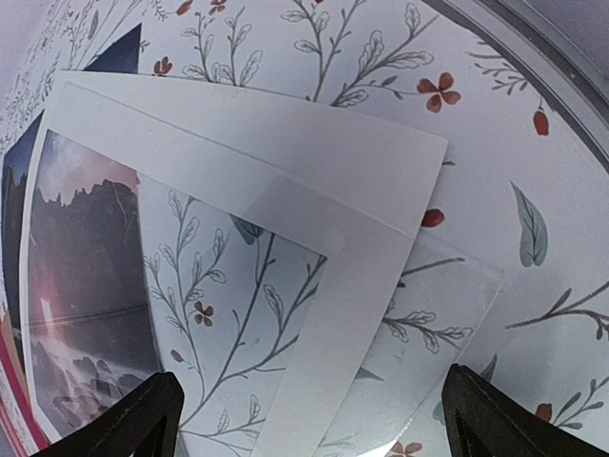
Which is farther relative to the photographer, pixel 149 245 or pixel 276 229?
pixel 149 245

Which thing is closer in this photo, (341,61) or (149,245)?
(341,61)

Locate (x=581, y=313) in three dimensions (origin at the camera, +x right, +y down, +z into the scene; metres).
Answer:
(0.090, 0.028, 0.076)

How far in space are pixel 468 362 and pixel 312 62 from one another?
12.0 cm

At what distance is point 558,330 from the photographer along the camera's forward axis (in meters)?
0.08

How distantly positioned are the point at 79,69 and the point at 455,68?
252 millimetres

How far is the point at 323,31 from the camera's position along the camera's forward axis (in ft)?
0.36

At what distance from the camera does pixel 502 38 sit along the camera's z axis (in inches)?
3.30

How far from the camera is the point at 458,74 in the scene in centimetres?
9.2

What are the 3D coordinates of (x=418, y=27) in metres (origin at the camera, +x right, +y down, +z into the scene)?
(0.040, -0.071, 0.096)

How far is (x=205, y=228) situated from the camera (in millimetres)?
132

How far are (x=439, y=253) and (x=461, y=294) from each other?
1.5cm

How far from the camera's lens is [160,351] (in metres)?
0.15

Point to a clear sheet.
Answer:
[447,314]

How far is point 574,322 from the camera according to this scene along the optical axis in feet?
0.25

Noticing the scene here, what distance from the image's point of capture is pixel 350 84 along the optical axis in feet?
0.35

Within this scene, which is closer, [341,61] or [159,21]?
[341,61]

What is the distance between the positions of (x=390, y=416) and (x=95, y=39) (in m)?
0.29
